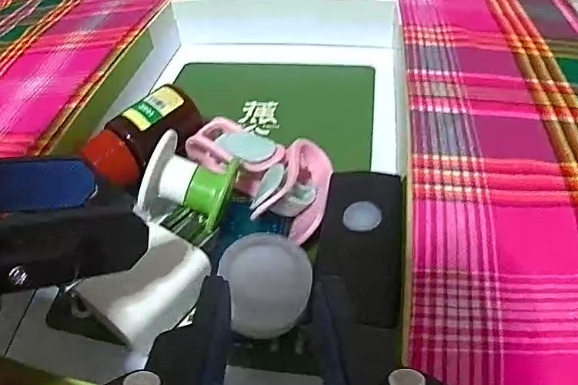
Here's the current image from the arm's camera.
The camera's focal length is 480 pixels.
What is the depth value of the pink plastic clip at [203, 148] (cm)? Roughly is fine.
19 cm
